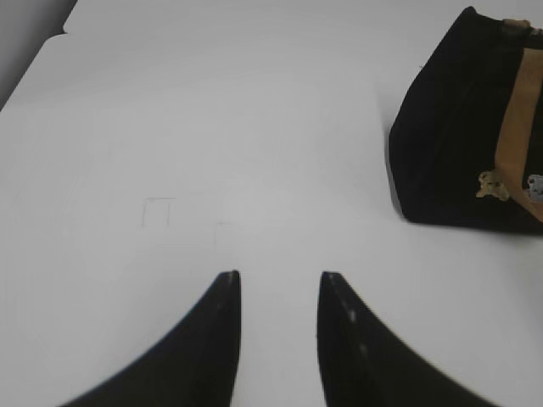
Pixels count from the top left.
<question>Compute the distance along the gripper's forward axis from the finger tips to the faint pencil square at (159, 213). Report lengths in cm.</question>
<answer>Around 29.5 centimeters forward.</answer>
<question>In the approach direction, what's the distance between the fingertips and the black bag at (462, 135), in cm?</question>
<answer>Roughly 23.4 centimeters.</answer>
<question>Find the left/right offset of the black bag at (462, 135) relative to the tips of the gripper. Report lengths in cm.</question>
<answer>Roughly 15.0 centimeters to the right.</answer>
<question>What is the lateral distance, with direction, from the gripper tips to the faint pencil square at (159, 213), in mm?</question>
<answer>123 millimeters to the left to line up with the faint pencil square at (159, 213).</answer>
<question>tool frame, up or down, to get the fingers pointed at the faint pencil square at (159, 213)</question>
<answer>In the gripper's frame, the vertical direction toward the faint pencil square at (159, 213) is down.</answer>
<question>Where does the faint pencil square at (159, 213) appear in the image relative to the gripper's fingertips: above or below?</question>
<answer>The faint pencil square at (159, 213) appears above the gripper's fingertips in the image.</answer>
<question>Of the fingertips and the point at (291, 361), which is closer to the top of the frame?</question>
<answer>The fingertips are nearer the top of the frame than the point at (291, 361).</answer>
